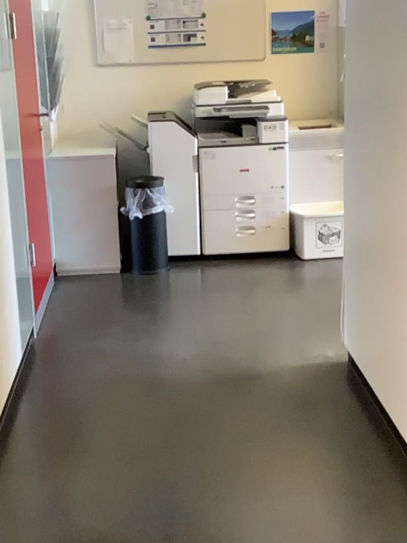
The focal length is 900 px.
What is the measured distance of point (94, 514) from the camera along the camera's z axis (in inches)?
117

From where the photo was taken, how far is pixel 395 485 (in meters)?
3.10

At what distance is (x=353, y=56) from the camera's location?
3259 mm

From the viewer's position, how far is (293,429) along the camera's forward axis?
3.53m

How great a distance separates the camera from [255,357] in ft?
14.0

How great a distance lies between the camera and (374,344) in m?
3.57

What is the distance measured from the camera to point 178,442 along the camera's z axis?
3450 mm

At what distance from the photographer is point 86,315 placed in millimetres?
4927

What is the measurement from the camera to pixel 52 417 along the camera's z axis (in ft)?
12.1
